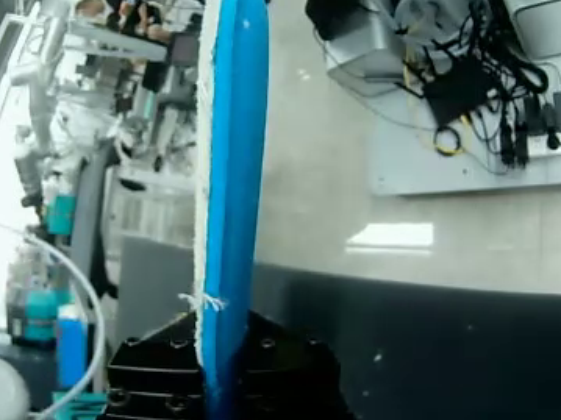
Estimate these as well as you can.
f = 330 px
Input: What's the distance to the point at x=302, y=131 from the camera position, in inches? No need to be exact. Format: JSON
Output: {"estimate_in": 55}
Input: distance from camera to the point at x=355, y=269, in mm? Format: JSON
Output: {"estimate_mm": 1082}
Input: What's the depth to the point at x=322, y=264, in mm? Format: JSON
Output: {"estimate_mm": 1207}
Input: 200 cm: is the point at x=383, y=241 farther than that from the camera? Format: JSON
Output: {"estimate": false}
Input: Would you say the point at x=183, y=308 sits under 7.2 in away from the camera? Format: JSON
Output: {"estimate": false}
